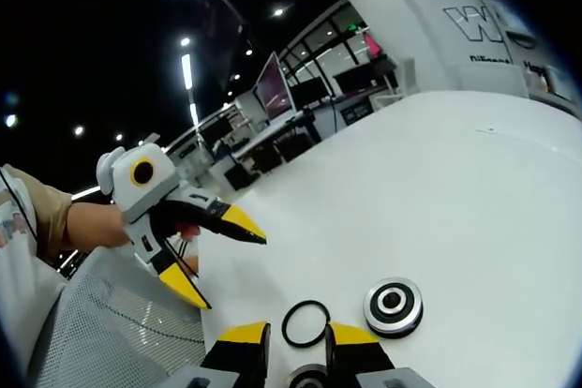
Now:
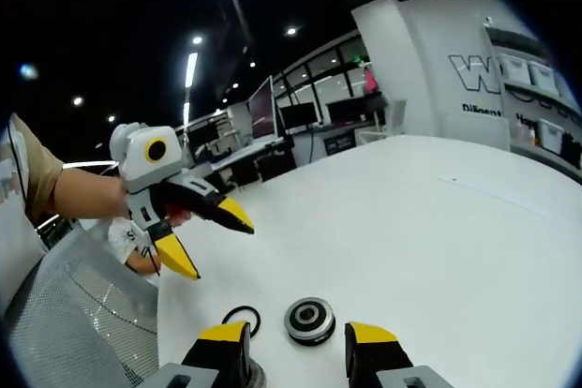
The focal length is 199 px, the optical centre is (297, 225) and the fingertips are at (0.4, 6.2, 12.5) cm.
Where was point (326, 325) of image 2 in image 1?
[415, 314]
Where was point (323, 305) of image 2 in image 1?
[409, 287]
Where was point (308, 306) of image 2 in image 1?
[392, 291]
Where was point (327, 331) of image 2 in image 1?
[415, 321]
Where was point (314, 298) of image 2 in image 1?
[394, 279]
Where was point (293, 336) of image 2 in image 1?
[375, 330]
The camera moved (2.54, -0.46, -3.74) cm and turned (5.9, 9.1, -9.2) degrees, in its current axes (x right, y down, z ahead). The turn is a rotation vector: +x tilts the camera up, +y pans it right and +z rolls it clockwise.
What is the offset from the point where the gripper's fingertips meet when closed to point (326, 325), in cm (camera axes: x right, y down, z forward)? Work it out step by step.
Match in image 1: (415, 314)
Lens distortion: too large to triangulate
Depth ~ 14.2 cm
Right of the camera ~ 2.3 cm
Down from the camera ~ 8.0 cm
Offset = (right, down, depth) - fingertips = (2.3, 8.0, 14.2) - (0.4, 6.2, 12.5) = (1.9, 1.8, 1.7) cm
Would the fingertips close on that exact spot? no
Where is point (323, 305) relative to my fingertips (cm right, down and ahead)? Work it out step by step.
Match in image 1: (409, 287)
Lens distortion: too large to triangulate
Depth ~ 15.9 cm
Right of the camera ~ 2.3 cm
Down from the camera ~ 6.8 cm
Offset = (right, down, depth) - fingertips = (2.3, 6.8, 15.9) - (0.4, 6.2, 12.5) = (1.9, 0.6, 3.4) cm
Would the fingertips close on that exact spot? no
